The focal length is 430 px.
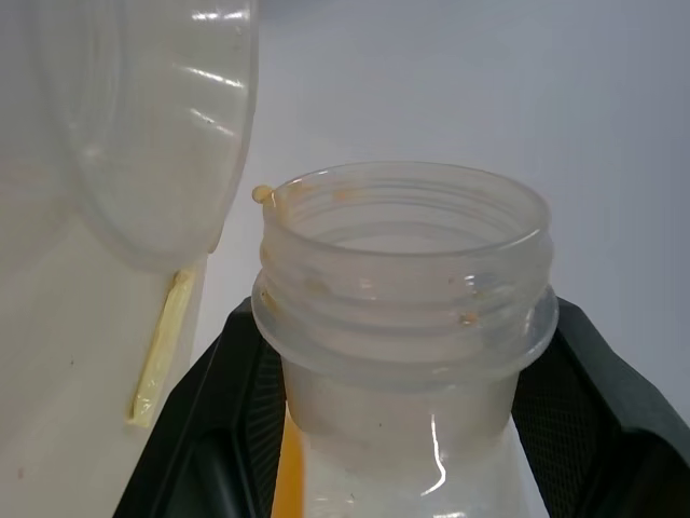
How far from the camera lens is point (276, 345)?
6.9 cm

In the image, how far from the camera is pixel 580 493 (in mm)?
65

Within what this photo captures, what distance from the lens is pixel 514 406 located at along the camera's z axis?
8.1 cm

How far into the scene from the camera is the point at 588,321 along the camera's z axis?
7.2 centimetres

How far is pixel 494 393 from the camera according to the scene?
7.4 centimetres

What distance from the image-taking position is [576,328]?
7.0cm

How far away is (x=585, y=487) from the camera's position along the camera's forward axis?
0.064 m

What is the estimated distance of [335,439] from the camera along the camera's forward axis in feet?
0.260

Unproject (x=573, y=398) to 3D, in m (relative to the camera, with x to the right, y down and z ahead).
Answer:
(0.036, 0.022, 0.066)

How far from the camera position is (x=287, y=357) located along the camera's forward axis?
2.68 inches

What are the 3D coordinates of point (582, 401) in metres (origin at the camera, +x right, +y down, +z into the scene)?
(0.037, 0.022, 0.063)
